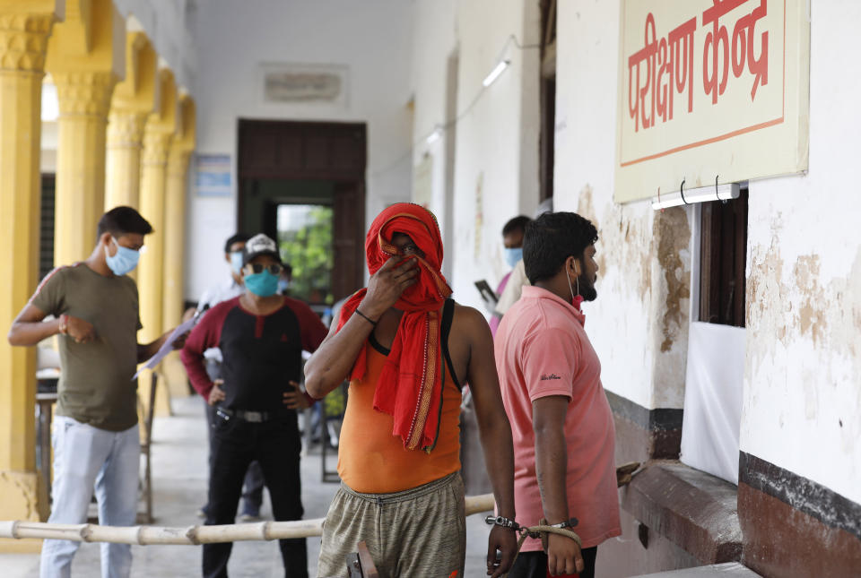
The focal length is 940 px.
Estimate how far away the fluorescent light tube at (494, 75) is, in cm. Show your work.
Edge pixels: (509, 59), (482, 87)
True size ≈ 27.1 cm
Size in pixels = √((509 − 482)² + (87 − 59)²) = 39 px
Distance from the camera = focal length × true size ÷ size in pixels = 940 × 27.1 ÷ 39 = 653.2 cm
